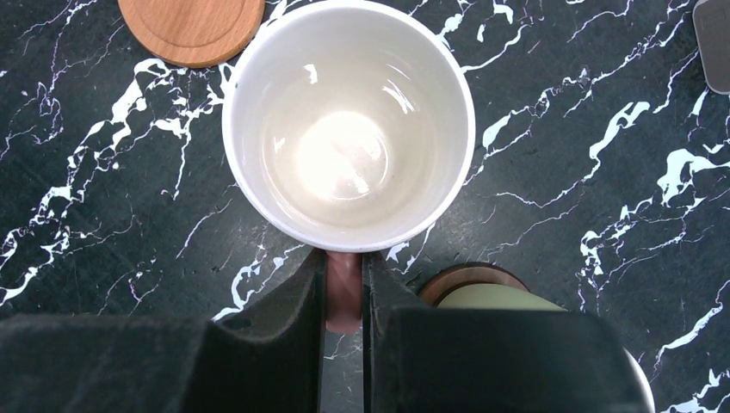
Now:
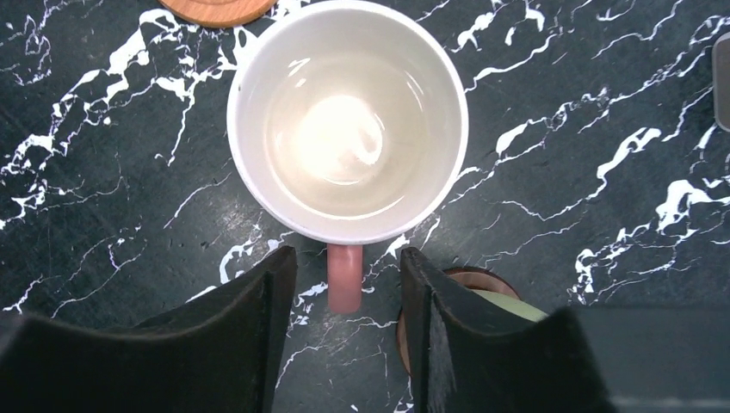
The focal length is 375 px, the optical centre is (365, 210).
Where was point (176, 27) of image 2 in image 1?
[166, 72]
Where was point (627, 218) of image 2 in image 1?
[627, 194]
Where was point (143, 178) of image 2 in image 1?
[153, 214]
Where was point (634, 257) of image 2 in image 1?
[641, 234]
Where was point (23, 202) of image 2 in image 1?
[51, 249]
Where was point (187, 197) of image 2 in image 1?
[194, 227]
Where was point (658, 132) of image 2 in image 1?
[648, 105]
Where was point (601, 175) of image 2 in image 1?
[594, 156]
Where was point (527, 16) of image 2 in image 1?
[495, 12]
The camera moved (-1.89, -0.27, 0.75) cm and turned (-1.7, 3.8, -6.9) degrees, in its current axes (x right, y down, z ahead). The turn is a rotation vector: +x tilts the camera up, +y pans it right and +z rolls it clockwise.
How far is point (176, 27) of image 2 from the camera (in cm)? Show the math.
Match in image 1: (166, 72)
Lens distortion: small
Without the rotation = (166, 72) rotated by (1.7, -3.8, 6.9) degrees = (150, 28)
Parallax in x = 150 - 176 = -26 px
Pixels from centre = 150 - 365 = -215 px
Depth = (focal length · move right - pixels from centre · move ahead) / parallax = (375 · (-1.89) - (-215) · 0.75) / (-26) = (-708.75 - (-161.25)) / (-26) = -547.5 / (-26) = 21.1 cm
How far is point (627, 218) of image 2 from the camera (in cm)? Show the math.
Match in image 1: (627, 194)
Lens distortion: small
Without the rotation = (627, 194) rotated by (1.7, -3.8, 6.9) degrees = (592, 213)
Parallax in x = 592 - 627 = -35 px
Pixels from centre = 592 - 365 = 227 px
Depth = (focal length · move right - pixels from centre · move ahead) / parallax = (375 · (-1.89) - 227 · 0.75) / (-35) = (-708.75 - 170.25) / (-35) = -879 / (-35) = 25.1 cm
